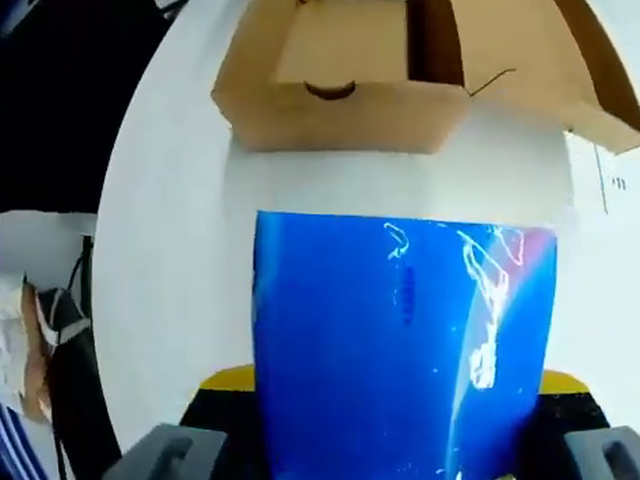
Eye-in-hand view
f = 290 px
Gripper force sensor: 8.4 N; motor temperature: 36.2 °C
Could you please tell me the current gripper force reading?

The gripper force reading is 8.4 N.

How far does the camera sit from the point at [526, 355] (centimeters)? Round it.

5

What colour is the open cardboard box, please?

Light brown

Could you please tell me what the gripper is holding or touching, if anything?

The gripper appears to be holding a shiny, flat-sided blue package between its jaws.

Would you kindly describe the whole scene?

The view looks down on a white table, with a glossy package in front of the gripper and an open cardboard box beyond it. Dark items and some clutter can be seen past the table's edge on the left.

